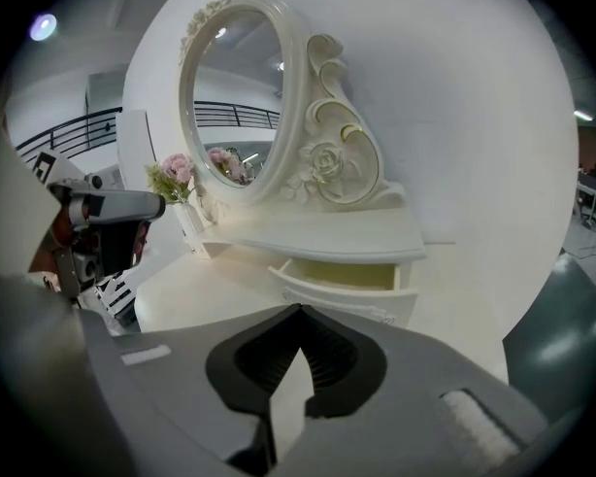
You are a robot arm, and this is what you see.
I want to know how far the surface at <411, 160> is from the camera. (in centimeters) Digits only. 19.9
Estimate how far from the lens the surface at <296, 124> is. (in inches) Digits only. 8.5
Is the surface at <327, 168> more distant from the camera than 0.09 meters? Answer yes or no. Yes.
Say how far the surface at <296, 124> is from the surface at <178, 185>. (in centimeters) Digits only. 46.7
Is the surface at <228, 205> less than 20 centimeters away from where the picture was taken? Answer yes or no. No.
